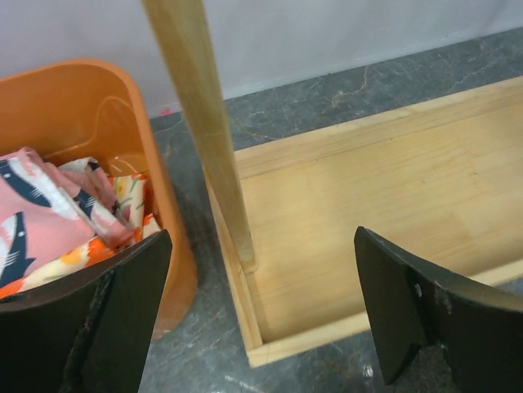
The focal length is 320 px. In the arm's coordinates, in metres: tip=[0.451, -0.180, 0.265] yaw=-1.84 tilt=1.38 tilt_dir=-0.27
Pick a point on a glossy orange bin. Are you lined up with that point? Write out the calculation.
Glossy orange bin: pixel (71, 110)
Going straight down, the gripper lands at: (271, 316)
Gap right in the image: about -0.214 m
Gap up in the image: about 0.198 m
Image right, in the arm's axes = (cos(yaw), sin(yaw)) = (cos(-1.84), sin(-1.84)) = (-0.266, -0.964)
Image up, in the arm's axes = (-sin(yaw), cos(yaw)) = (0.964, -0.266)
Move = gap right * image right + gap up * image up = -0.214 * (-0.266, -0.964) + 0.198 * (0.964, -0.266) = (0.248, 0.154) m
New position = tip + move = (0.451, -0.180) + (0.248, 0.154) = (0.699, -0.026) m
Length of the move = sqrt(0.248^2 + 0.154^2) = 0.292 m
Lined up (within 0.02 m)? 0.292 >= 0.02, so no
